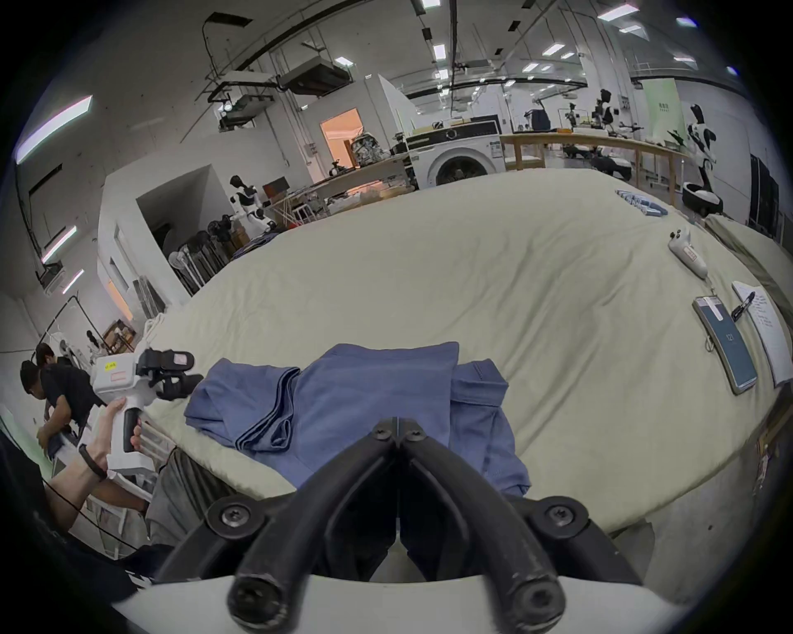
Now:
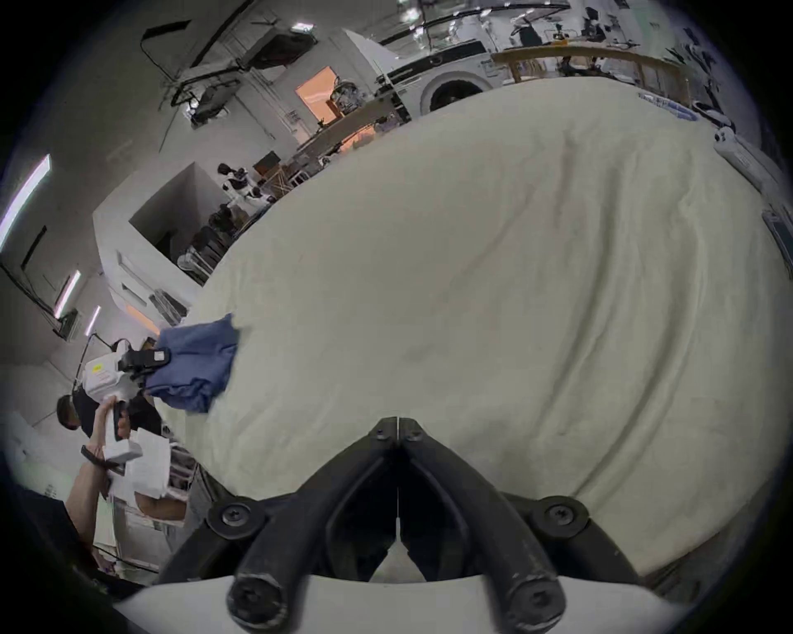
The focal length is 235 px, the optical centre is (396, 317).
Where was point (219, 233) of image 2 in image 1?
[215, 241]
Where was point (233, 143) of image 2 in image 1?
[251, 158]
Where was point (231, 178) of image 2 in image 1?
[240, 193]
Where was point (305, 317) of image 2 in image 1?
[311, 347]
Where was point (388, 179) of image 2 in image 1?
[388, 249]
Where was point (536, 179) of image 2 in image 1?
[495, 276]
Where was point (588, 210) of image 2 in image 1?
[522, 304]
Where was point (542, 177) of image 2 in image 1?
[499, 275]
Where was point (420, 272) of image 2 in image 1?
[401, 331]
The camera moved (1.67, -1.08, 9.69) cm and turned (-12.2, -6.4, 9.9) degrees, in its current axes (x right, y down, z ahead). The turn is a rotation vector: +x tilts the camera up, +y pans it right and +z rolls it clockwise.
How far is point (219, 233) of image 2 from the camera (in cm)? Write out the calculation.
Match in image 1: (215, 241)
Lens distortion: too large to triangulate
Depth ~ 387.1 cm
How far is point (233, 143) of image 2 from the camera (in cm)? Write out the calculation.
Match in image 1: (251, 158)
Lens distortion: too large to triangulate
Depth ~ 363.7 cm
